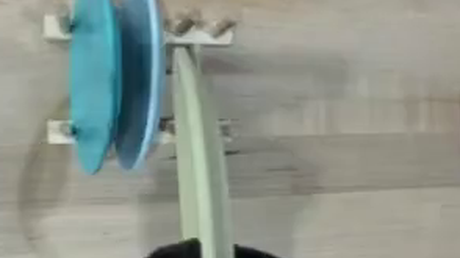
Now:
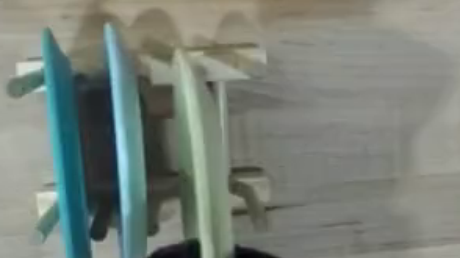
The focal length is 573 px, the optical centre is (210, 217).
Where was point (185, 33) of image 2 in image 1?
[171, 10]
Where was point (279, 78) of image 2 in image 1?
[239, 51]
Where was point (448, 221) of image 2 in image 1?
[360, 172]
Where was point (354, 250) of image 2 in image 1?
[292, 192]
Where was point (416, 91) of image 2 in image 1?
[335, 70]
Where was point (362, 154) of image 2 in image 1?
[297, 114]
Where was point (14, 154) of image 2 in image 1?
[29, 92]
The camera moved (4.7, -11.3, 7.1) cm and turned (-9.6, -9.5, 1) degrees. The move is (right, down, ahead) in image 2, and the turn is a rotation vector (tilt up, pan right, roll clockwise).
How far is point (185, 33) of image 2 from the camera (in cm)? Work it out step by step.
Same point in image 1: (171, 10)
Lens distortion: small
Without the rotation = (171, 10) rotated by (9.6, 9.5, -1) degrees = (262, -107)
Shift in y = -107 - 33 = -140 px
Pixels from centre = -107 - 217 = -324 px
Depth = (focal length * move down - pixels from centre * move ahead) / shift = (573 * (-11.3) - (-324) * 7.1) / (-140) = (-6474.9 - (-2300.4)) / (-140) = -4174.5 / (-140) = 29.8 cm
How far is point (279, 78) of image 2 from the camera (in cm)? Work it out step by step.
Same point in image 1: (239, 51)
Lens distortion: small
Without the rotation = (239, 51) rotated by (9.6, 9.5, -1) degrees = (337, -66)
Shift in y = -66 - 78 = -144 px
Pixels from centre = -66 - 217 = -283 px
Depth = (focal length * move down - pixels from centre * move ahead) / shift = (573 * (-11.3) - (-283) * 7.1) / (-144) = (-6474.9 - (-2009.3)) / (-144) = -4465.6 / (-144) = 31.0 cm
